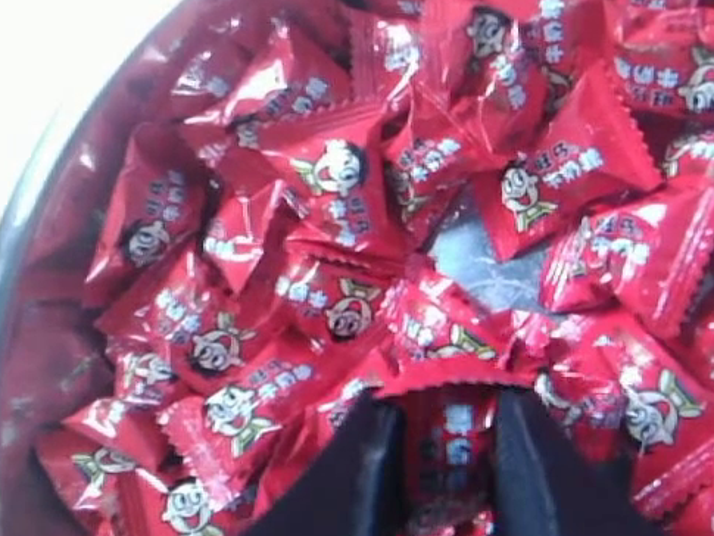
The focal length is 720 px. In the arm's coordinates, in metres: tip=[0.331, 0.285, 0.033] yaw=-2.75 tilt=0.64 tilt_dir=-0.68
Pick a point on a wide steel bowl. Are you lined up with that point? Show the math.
Wide steel bowl: at (44, 362)
Spot straight below the gripper: (449, 438)
Gap right in the image ≈ -0.108 m
Gap up in the image ≈ 0.013 m
Image right, in the arm's axes = (cos(yaw), sin(yaw)) = (cos(-2.75), sin(-2.75)) = (-0.924, -0.382)
Image up, in the arm's axes = (-sin(yaw), cos(yaw)) = (0.382, -0.924)
Move = gap right × image right + gap up × image up = -0.108 × (-0.924, -0.382) + 0.013 × (0.382, -0.924) = (0.105, 0.029) m
Target = tip + move = (0.331, 0.285) + (0.105, 0.029) = (0.436, 0.314) m
Length of the move = √(0.105² + 0.029²) = 0.109 m
Lined up (within 0.02 m)? 0.109 ≥ 0.02, so no
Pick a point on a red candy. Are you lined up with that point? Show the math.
Red candy: at (155, 212)
Spot straight below the gripper: (449, 438)
Gap right in the image ≈ -0.084 m
Gap up in the image ≈ 0.049 m
Image right, in the arm's axes = (cos(yaw), sin(yaw)) = (cos(-2.75), sin(-2.75)) = (-0.924, -0.382)
Image up, in the arm's axes = (-sin(yaw), cos(yaw)) = (0.382, -0.924)
Move = gap right × image right + gap up × image up = -0.084 × (-0.924, -0.382) + 0.049 × (0.382, -0.924) = (0.096, -0.013) m
Target = tip + move = (0.331, 0.285) + (0.096, -0.013) = (0.427, 0.272) m
Length of the move = √(0.096² + (-0.013)²) = 0.097 m
Lined up (within 0.02 m)? 0.097 ≥ 0.02, so no
